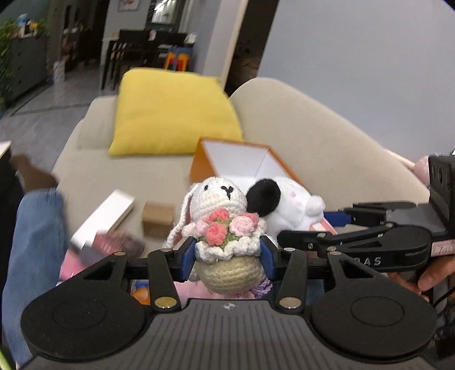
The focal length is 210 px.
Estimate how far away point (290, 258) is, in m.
0.094
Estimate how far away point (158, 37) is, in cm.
219.2
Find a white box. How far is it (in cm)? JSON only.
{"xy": [105, 216], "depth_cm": 38.1}
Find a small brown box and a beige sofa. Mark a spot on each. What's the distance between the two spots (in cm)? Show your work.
Small brown box: pixel (158, 219), depth ≈ 37.9 cm
Beige sofa: pixel (327, 137), depth ≈ 50.0 cm
Difference across the image ≈ 42.3 cm
Depth difference = 50.0 - 37.9 = 12.1 cm
Total distance = sqrt(difference across the image^2 + depth difference^2) = sqrt(42.3^2 + 12.1^2) = 44.0 cm
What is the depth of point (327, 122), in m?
0.515
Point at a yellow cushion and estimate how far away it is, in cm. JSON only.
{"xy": [171, 111], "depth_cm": 65.6}
